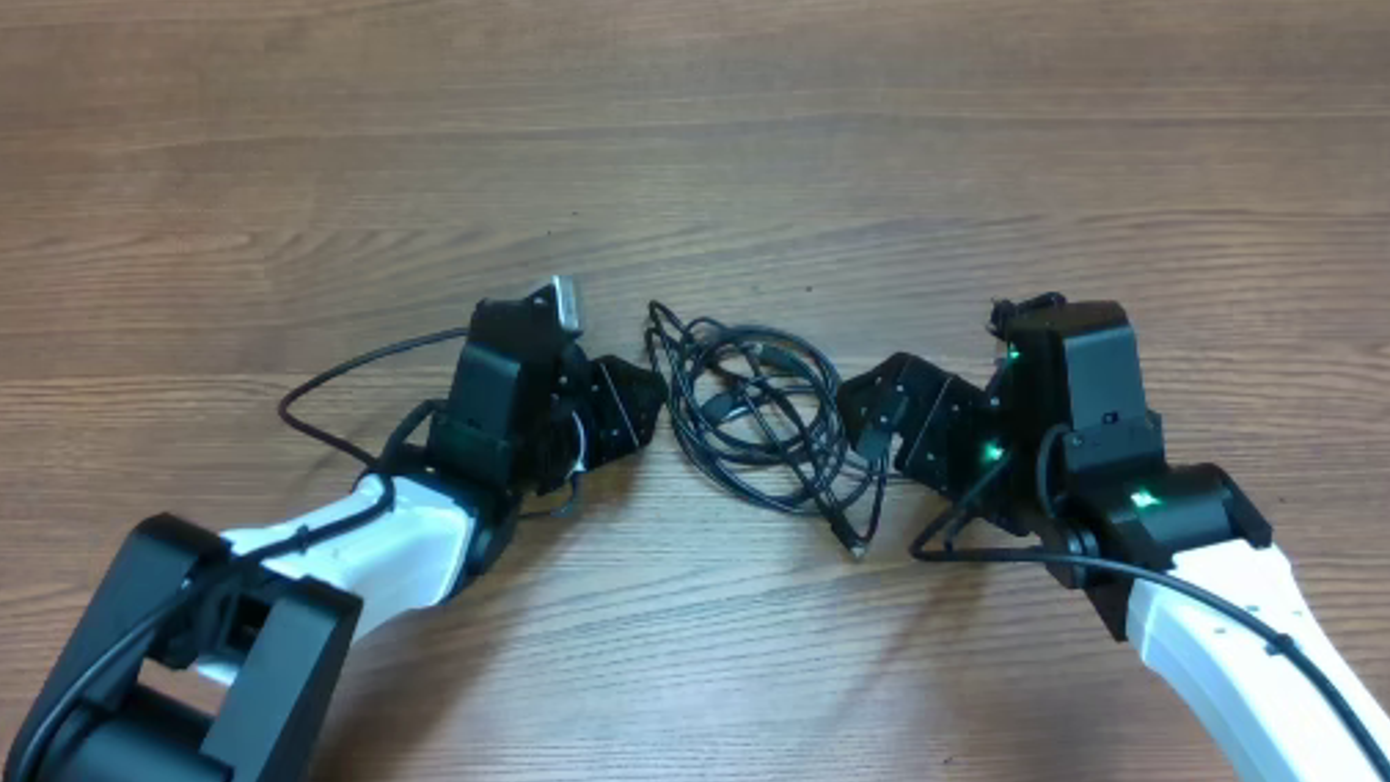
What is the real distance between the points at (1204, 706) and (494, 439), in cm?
37.9
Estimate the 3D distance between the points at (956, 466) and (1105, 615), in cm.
15.5
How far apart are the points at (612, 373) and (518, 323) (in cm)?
9.9
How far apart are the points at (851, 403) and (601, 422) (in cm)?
16.1
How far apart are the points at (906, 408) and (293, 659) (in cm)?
41.7
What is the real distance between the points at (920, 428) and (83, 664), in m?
0.465
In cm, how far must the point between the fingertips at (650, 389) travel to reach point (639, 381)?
3.6
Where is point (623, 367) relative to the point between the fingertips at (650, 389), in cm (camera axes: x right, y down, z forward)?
-2.0, -1.5, -5.8
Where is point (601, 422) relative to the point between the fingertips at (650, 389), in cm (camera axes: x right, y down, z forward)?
-3.5, 2.2, -9.4
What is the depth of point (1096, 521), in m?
0.579
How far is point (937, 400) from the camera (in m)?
0.728
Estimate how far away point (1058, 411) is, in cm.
63.5
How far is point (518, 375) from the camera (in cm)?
69.2
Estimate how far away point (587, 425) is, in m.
0.805
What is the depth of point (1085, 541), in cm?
58.2
